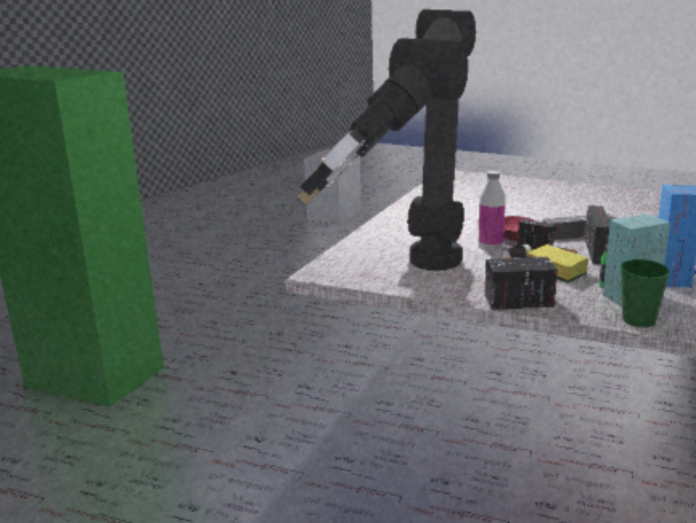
Which is closer to the camera if you compare the sponge at (563,261) and the cup at (642,292)?
=> cup
Which of point (539,238) and the box at (682,230) is the camera farther from?
=> point (539,238)
Estimate the real-world distance between the box at (682,230) and point (118,428). (Unit: feet) Round it.
=> 6
what depth is point (610,274) at
(Unit: feet) Round it.
=> 4
